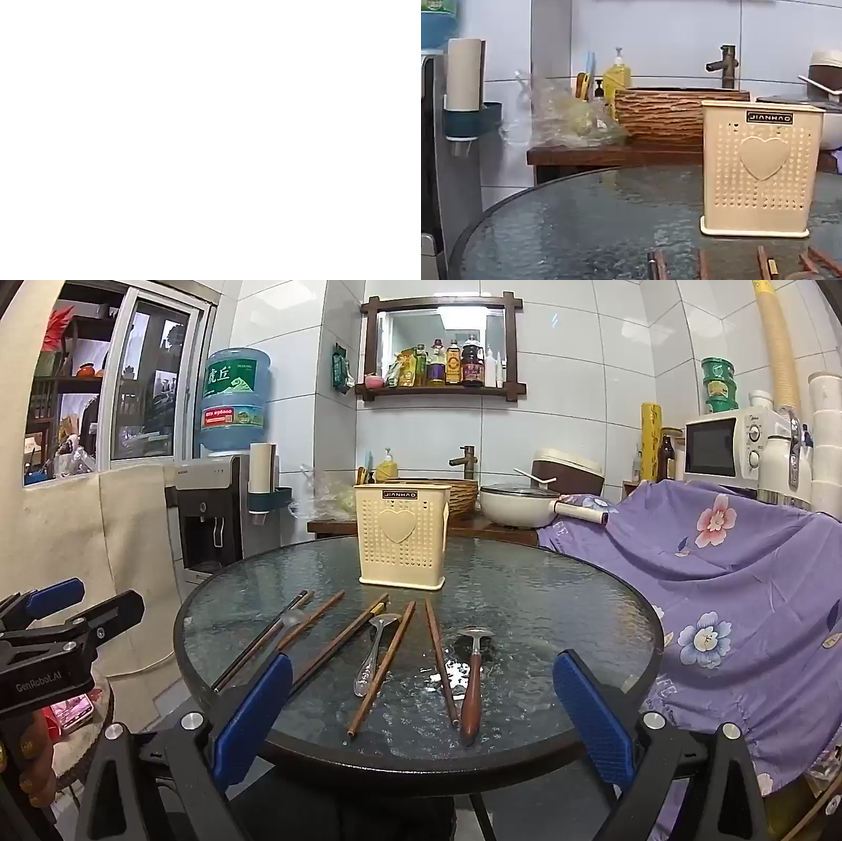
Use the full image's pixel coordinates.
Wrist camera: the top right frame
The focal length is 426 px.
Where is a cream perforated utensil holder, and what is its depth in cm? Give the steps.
Position in the image: (757, 169)
Edge pixels: (704, 167), (815, 172)
Span in the image = sqrt((815 - 704)^2 + (172 - 167)^2) = 111 px
Physical span ≈ 13.2 cm
Distance from the camera = focal length * physical span / span in the image = 426 * 13.2 / 111 = 50.7 cm
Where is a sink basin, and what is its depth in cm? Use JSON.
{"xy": [678, 112], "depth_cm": 104.1}
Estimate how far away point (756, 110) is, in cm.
45.5
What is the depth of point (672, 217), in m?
0.571
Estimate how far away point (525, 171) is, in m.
1.131
